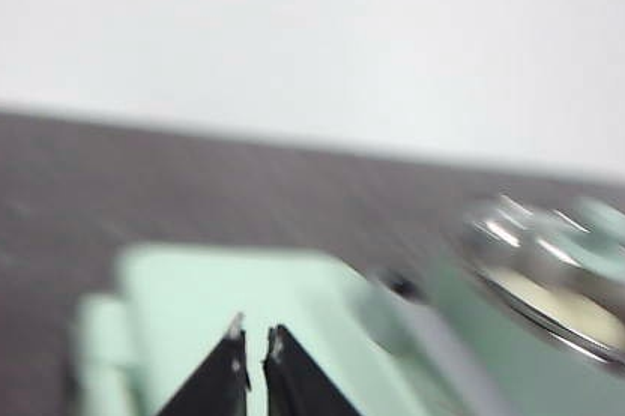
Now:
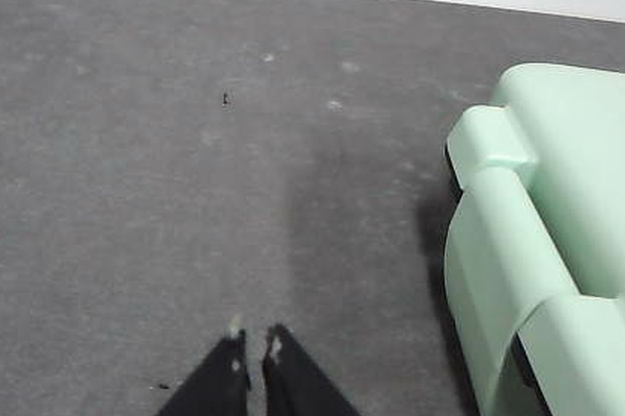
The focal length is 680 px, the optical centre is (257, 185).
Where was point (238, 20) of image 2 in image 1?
out of view
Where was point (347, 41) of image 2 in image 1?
[23, 177]
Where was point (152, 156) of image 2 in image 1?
out of view
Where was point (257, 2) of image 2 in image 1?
out of view
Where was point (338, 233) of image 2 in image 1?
out of view
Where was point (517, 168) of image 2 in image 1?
[119, 362]
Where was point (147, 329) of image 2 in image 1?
out of view
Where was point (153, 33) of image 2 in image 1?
out of view
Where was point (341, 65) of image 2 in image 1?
[14, 208]
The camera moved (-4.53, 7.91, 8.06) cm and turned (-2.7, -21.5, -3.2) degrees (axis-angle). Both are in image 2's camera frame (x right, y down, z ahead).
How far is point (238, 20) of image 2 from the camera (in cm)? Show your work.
Same point in image 1: out of view, so can't triangulate
Depth by eye ≈ 59.0 cm
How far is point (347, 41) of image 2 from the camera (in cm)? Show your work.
Same point in image 1: (23, 177)
Lens distortion: small
Corrected for the turn = (23, 177) rotated by (2.7, 21.5, 3.2) degrees = (288, 140)
Shift in y = 140 - 41 = 99 px
Pixels from centre = 140 - 185 = -45 px
Depth = (focal length * move down - pixels from centre * move ahead) / shift = (680 * 7.91 - (-45) * 8.06) / 99 = (5378.8 - (-362.7)) / 99 = 5741.5 / 99 = 58.0 cm
